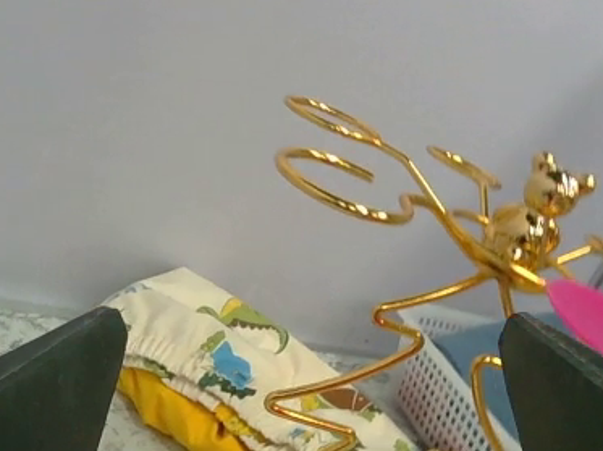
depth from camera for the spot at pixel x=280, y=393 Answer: Depth: 20.9 inches.
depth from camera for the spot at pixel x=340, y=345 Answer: Depth: 31.6 inches.
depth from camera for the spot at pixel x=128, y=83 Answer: Depth: 21.8 inches.
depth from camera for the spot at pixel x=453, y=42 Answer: Depth: 25.9 inches.
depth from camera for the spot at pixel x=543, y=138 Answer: Depth: 30.4 inches.
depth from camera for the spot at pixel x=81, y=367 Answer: Depth: 5.0 inches.
